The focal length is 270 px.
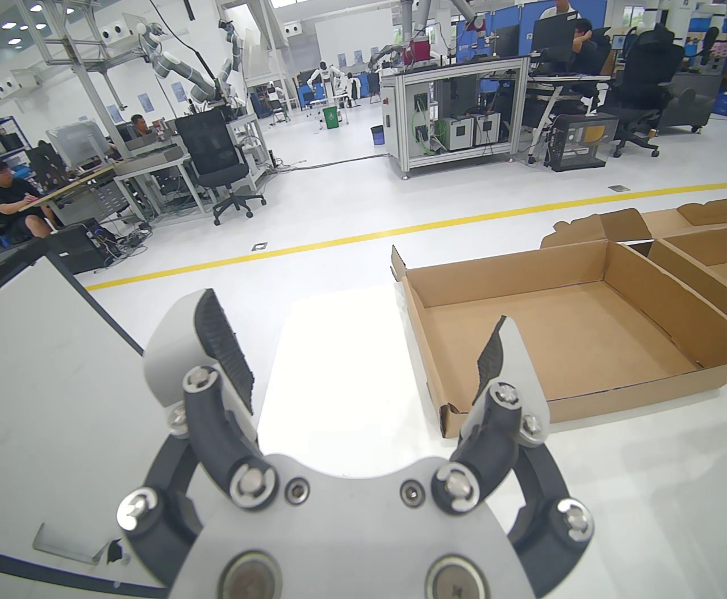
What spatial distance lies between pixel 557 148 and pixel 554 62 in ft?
2.715

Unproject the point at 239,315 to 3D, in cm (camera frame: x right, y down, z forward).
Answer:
(-71.5, 8.4, 167.8)

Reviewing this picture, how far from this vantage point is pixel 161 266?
2.397 metres

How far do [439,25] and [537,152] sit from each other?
2.645m

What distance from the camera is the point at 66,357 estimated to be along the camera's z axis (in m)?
0.403

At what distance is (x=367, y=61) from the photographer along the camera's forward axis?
5.263 meters

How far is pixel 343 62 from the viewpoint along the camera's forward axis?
5352 millimetres

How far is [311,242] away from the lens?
88.02 inches

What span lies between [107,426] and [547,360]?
27.53 inches

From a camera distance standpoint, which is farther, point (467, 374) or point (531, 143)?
point (531, 143)

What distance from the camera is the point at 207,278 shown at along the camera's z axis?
206.7 centimetres

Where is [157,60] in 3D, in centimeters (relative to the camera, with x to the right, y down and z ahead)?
(-198.7, -242.9, 249.7)

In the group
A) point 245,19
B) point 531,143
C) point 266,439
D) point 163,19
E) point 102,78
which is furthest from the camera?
point 245,19

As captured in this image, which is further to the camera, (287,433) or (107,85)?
(107,85)

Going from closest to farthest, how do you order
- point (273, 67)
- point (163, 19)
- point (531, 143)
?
point (531, 143) < point (163, 19) < point (273, 67)

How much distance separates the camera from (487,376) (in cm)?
10.0

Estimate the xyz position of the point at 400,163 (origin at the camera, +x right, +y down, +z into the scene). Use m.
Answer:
(0.511, -1.527, 2.956)

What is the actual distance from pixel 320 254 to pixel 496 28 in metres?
3.134

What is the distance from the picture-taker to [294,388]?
36.4 centimetres

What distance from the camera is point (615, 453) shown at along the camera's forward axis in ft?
0.776

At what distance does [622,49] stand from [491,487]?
4.381 m

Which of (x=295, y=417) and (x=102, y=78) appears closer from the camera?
(x=295, y=417)

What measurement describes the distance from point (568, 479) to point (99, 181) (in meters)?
4.508
